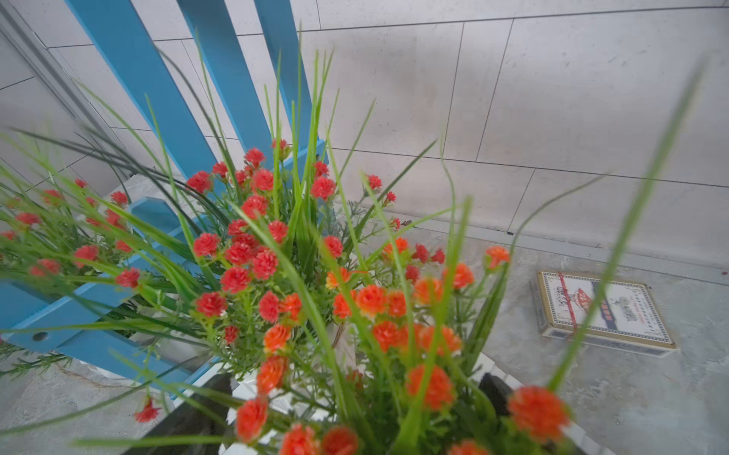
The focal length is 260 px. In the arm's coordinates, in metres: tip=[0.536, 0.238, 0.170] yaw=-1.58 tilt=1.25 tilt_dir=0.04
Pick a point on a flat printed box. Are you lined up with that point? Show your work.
Flat printed box: pixel (604, 311)
Spot straight below the gripper: (380, 450)
Error right in the image ≈ 0.204 m
Error up in the image ≈ 0.088 m
Image right, in the arm's axes = (cos(yaw), sin(yaw)) = (cos(-1.58), sin(-1.58)) = (-0.009, -1.000)
Image up, in the arm's axes = (-sin(yaw), cos(yaw)) = (1.000, -0.009)
Move = error right · image right + error up · image up = 0.204 · (-0.009, -1.000) + 0.088 · (1.000, -0.009) = (0.086, -0.205) m
Goal = tip + move = (0.536, 0.238) + (0.086, -0.205) = (0.622, 0.033) m
Length of the move = √(0.086² + (-0.205)²) = 0.222 m
Lined up (within 0.02 m)? 0.222 ≥ 0.02, so no
